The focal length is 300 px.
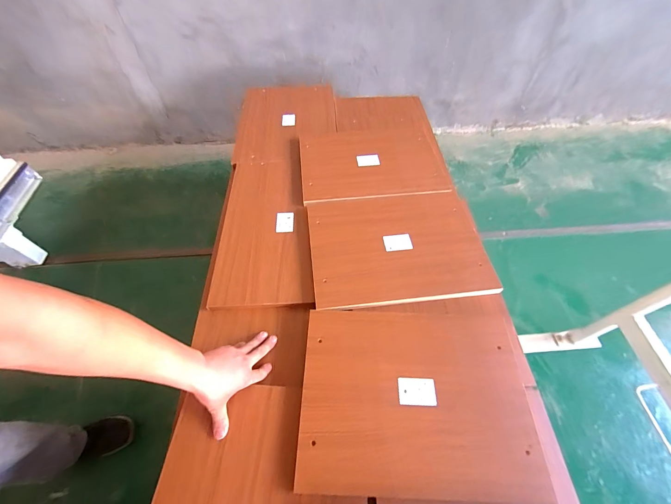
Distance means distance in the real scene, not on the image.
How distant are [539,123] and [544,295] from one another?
127.3 centimetres

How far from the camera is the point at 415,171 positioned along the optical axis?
82.8 cm

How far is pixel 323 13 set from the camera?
1311 mm

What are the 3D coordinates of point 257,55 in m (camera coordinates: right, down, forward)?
(-0.372, -0.935, 1.423)

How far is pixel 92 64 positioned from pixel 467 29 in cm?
177.4

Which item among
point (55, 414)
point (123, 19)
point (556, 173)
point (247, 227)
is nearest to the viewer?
point (247, 227)

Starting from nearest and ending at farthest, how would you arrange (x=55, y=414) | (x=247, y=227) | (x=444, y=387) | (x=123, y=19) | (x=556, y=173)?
1. (x=444, y=387)
2. (x=247, y=227)
3. (x=55, y=414)
4. (x=123, y=19)
5. (x=556, y=173)

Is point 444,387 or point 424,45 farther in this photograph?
point 424,45

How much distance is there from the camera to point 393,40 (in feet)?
4.73

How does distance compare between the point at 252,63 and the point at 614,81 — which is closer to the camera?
the point at 252,63

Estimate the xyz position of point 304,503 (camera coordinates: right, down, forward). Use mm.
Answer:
(-45, 365, 433)

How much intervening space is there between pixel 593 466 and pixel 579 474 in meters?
0.06

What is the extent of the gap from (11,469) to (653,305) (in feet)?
4.84

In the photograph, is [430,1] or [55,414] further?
[430,1]

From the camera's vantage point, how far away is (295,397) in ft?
1.68

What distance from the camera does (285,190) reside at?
81.8cm

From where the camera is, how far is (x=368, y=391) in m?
0.51

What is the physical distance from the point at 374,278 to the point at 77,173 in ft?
6.02

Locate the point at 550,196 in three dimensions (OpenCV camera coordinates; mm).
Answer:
(1161, -301, 1612)

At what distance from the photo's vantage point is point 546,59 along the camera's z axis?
161.0 cm

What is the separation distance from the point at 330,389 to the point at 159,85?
1.66 meters

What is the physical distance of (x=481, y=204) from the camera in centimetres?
155.1

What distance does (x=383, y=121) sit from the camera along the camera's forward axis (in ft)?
3.28
